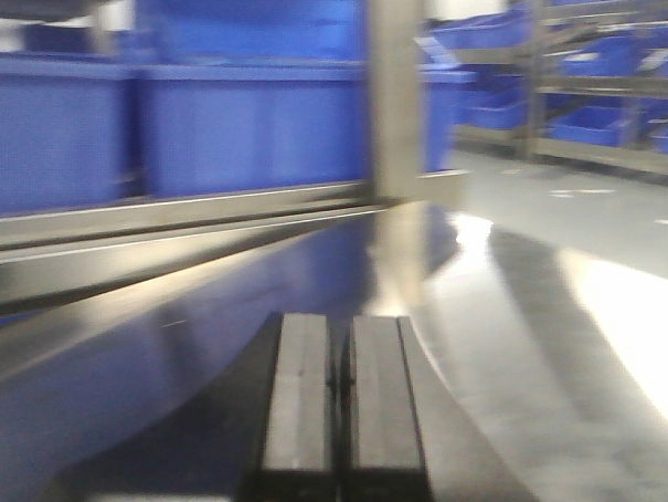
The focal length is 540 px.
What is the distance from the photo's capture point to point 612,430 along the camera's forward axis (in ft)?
1.009

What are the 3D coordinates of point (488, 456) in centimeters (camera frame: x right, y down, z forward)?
(2.1, 2.8, 7.6)

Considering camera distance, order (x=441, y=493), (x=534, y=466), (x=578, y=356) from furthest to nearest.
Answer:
(x=578, y=356) → (x=534, y=466) → (x=441, y=493)

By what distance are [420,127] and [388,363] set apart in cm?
65.0

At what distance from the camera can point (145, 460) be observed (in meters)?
0.066

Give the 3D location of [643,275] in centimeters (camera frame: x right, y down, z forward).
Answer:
(27.0, 2.1, 48.7)

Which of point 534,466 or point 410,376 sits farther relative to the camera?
point 534,466

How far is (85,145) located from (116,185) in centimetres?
5.4

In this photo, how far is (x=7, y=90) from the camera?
1.703 ft

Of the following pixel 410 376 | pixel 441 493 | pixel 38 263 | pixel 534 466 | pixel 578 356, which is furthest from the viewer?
pixel 38 263

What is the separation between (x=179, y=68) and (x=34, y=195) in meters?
0.205

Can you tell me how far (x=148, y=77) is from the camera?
59.1cm

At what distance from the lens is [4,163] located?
0.537 metres

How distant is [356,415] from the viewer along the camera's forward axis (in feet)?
0.273

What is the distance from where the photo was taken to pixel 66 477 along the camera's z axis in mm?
62

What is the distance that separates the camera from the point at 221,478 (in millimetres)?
64

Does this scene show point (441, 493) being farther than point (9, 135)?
No

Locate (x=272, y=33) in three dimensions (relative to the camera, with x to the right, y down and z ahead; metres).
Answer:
(-0.096, -0.338, 0.833)

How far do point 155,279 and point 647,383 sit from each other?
421 mm

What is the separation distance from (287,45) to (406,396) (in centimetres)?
84.2

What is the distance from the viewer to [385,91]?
0.668 metres

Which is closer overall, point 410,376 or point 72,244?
point 410,376

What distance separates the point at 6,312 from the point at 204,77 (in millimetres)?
319
